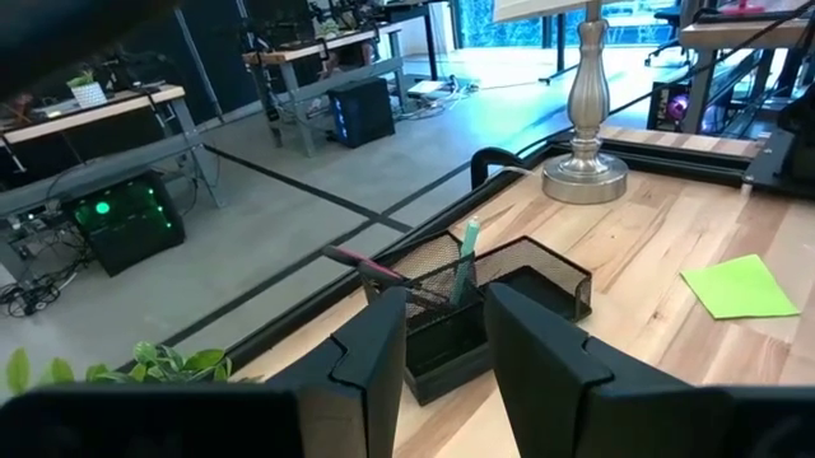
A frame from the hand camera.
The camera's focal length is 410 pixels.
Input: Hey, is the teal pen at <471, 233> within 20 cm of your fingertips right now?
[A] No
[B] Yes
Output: A
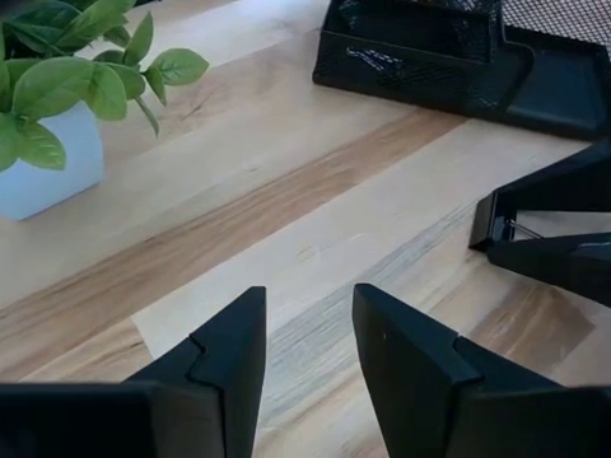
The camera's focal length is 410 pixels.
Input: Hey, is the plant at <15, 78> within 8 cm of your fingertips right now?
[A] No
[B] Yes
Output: A
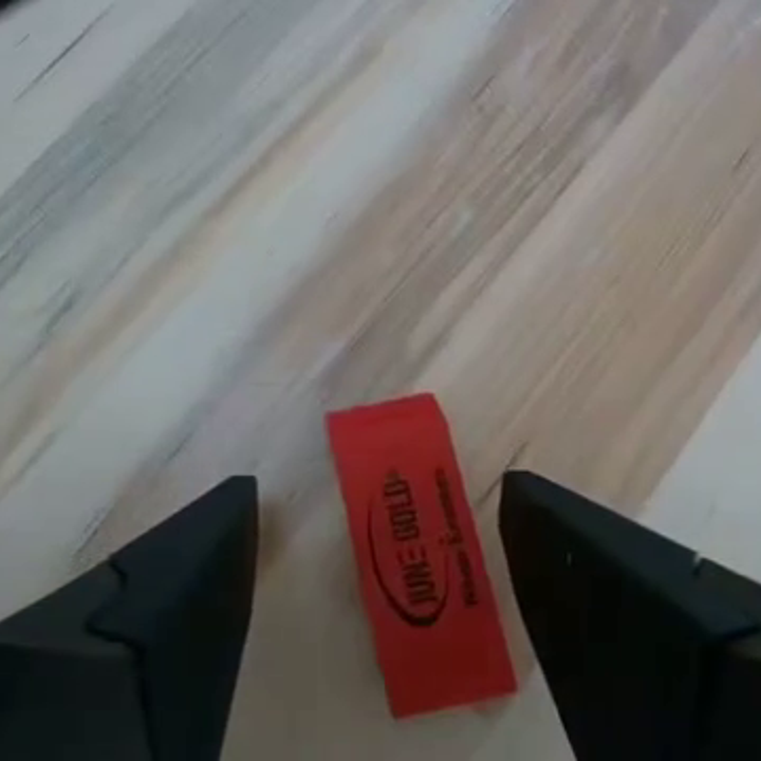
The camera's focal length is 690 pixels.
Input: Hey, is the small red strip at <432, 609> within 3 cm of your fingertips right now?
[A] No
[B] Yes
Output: B
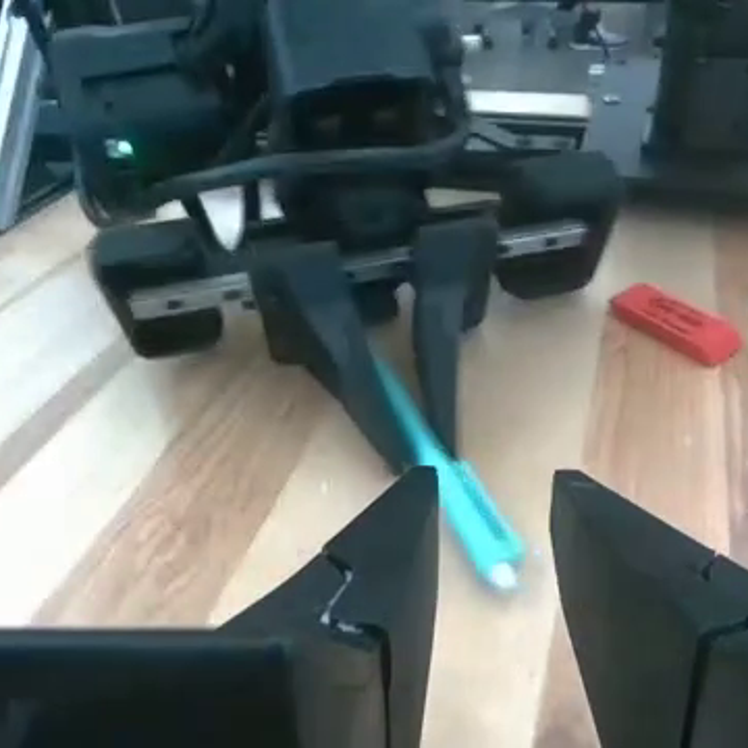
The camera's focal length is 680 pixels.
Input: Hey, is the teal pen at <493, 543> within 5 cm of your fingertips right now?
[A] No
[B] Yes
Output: A
